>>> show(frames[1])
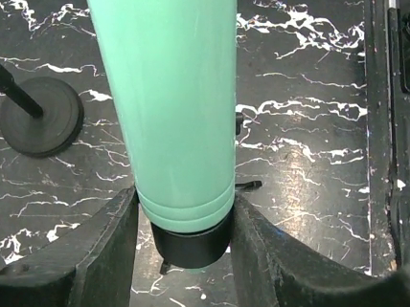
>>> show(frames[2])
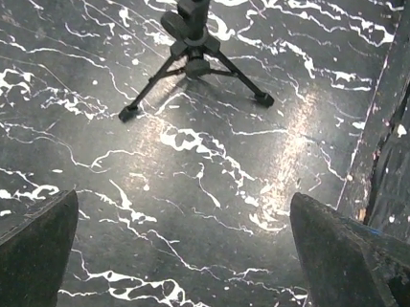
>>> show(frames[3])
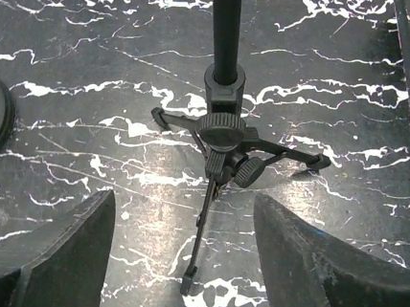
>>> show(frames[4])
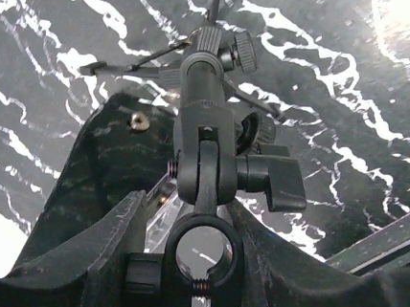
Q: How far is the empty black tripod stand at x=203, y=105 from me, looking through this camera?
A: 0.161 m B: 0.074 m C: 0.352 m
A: A
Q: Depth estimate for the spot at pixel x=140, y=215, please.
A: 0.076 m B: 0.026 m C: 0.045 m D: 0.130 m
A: D
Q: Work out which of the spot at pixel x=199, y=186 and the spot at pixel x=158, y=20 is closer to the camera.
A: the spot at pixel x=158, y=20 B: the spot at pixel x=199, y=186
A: B
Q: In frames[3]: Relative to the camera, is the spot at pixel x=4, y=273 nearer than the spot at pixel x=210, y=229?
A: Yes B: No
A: A
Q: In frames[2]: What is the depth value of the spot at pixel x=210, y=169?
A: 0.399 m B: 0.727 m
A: A
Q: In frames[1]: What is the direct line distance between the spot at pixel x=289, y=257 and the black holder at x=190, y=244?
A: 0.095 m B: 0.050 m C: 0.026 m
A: B
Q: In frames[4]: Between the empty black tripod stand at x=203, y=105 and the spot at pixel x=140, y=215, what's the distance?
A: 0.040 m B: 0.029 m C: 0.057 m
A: C
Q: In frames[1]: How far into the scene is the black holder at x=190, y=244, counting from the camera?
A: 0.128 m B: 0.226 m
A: A
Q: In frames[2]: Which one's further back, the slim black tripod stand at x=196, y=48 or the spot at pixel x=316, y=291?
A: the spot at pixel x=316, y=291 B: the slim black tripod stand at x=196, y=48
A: B
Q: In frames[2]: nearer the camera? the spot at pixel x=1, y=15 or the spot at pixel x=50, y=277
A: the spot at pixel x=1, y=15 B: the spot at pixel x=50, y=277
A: B
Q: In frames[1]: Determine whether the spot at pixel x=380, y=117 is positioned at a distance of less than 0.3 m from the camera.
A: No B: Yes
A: A
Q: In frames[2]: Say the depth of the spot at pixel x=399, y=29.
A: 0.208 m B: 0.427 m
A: B
